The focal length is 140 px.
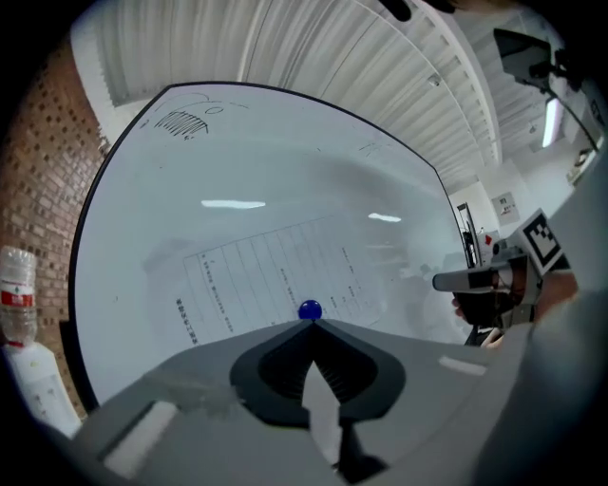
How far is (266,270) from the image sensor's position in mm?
160

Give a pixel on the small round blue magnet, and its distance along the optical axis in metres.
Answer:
[311,310], 0.165 metres

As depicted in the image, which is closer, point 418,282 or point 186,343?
point 186,343

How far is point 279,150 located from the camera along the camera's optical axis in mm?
218

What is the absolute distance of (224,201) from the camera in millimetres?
162

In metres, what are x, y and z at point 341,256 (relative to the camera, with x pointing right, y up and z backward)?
(0.052, -0.018, -0.203)

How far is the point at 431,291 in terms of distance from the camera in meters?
0.28

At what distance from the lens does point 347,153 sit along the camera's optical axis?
0.938 ft

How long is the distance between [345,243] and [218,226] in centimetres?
17.5

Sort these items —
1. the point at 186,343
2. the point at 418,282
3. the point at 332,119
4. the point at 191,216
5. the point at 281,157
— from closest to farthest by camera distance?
the point at 186,343
the point at 191,216
the point at 281,157
the point at 418,282
the point at 332,119

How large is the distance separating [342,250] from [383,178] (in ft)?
0.80

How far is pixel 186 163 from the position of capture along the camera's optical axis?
6.04 inches

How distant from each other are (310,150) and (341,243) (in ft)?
0.61

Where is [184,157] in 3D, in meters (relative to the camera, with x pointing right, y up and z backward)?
(-0.178, 0.129, -0.154)

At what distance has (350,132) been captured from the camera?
0.33m

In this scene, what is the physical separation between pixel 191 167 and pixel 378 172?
0.38 m

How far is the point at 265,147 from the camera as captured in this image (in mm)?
209

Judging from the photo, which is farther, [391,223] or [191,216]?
[391,223]
